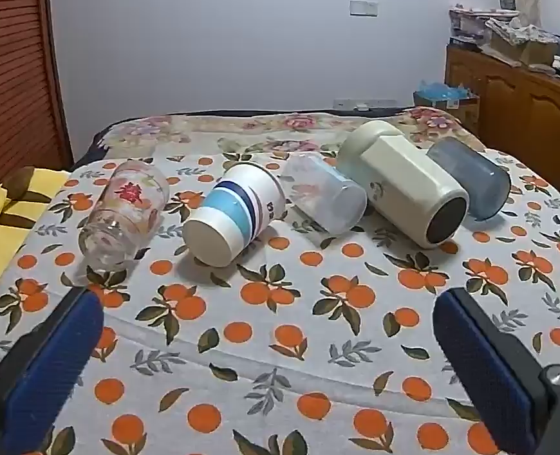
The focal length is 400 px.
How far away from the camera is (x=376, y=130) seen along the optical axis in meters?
0.401

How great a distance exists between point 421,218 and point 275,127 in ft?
3.813

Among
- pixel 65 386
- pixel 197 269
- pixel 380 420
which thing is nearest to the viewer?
pixel 65 386

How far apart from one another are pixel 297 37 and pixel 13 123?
1.665 meters

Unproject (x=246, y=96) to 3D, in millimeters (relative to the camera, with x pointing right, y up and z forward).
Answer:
(-195, 765, 2231)

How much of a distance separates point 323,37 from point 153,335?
7.184 feet

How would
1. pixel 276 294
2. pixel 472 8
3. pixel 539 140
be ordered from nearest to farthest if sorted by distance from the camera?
1. pixel 276 294
2. pixel 539 140
3. pixel 472 8

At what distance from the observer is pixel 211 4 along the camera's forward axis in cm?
190.3

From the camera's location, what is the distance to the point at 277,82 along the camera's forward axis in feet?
7.238

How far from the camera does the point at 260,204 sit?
0.349m

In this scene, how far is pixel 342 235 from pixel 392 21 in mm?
2175

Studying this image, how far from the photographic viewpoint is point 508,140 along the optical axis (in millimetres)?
1751

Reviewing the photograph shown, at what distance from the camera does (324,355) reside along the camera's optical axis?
0.879ft

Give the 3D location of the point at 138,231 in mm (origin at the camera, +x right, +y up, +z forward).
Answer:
(-124, -5, 331)

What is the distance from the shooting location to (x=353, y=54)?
2167 millimetres

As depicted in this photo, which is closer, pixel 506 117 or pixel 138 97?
pixel 506 117

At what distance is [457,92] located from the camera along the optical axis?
1962 millimetres

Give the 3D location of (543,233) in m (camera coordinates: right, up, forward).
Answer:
(0.307, -0.016, 0.388)

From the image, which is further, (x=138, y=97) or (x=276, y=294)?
(x=138, y=97)

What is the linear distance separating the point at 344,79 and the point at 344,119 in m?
0.878

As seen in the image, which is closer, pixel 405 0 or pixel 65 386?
pixel 65 386

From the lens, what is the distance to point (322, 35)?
208.2cm

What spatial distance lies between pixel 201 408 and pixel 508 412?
7.91 inches
